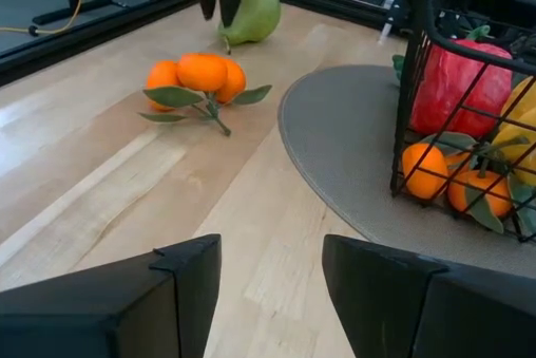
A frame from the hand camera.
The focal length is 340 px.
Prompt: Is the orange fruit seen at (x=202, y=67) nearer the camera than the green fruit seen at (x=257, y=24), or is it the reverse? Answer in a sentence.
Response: The nearer to the camera, of the orange fruit seen at (x=202, y=67) and the green fruit seen at (x=257, y=24), is the orange fruit.

